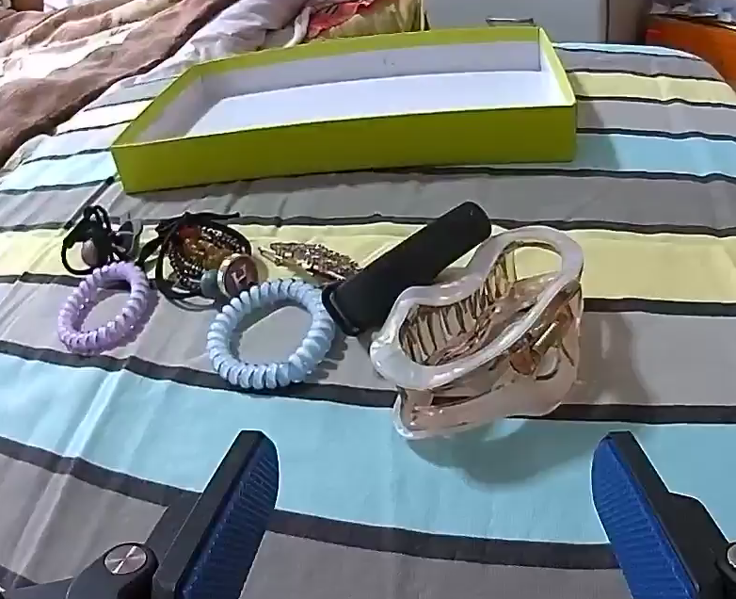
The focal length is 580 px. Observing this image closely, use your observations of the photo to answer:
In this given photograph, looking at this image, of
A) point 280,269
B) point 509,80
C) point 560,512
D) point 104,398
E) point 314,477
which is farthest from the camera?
point 509,80

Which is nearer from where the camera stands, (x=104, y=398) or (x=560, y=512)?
(x=560, y=512)

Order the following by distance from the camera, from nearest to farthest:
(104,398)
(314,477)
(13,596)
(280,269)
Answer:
(13,596)
(314,477)
(104,398)
(280,269)

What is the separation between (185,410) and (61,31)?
156.4 cm

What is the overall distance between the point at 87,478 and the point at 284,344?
9.5cm

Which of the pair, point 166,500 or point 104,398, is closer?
point 166,500

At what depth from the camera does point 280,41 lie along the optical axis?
3.098 ft

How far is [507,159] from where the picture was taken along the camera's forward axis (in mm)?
302

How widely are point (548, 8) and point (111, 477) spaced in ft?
3.52

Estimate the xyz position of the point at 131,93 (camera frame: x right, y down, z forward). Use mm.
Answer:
(-246, -207, 532)

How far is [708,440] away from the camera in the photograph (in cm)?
16.0

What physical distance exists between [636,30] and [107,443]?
4.273 feet

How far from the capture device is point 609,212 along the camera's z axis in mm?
257

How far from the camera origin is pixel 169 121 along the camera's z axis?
1.317 ft

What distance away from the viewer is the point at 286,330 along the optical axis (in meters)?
0.23

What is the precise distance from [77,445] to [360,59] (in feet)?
1.12

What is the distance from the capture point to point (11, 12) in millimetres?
1884

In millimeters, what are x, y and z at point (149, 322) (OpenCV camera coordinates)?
(-100, 10, 252)

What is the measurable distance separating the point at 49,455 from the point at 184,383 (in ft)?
0.22

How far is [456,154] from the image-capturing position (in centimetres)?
30.5

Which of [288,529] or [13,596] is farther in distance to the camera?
[288,529]

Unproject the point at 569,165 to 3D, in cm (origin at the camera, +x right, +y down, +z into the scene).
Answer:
(10.9, -7.3, 29.5)

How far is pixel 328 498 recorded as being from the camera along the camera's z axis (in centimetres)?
17.3
